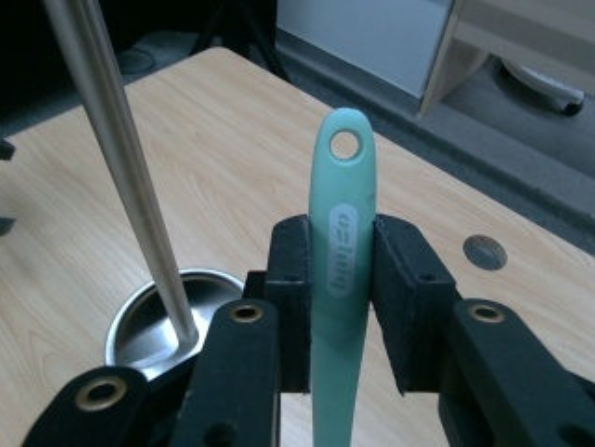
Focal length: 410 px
Which is nearer in depth, the surface at (521, 69) or the surface at (86, 211)?
Answer: surface at (86, 211)
I need the actual distance from the surface at (521, 69) to the surface at (406, 41), not the on-screen one. Report lengths in m.
Answer: 0.57
Measure the surface at (480, 293) to the surface at (473, 97), straight line. Report lengths in m.
Answer: 1.53
In terms of distance from the camera, does the surface at (480, 293) exceed the surface at (406, 41)? Yes or no?
Answer: No
How distant is the surface at (86, 211) from the surface at (283, 43) in m?
Answer: 1.64
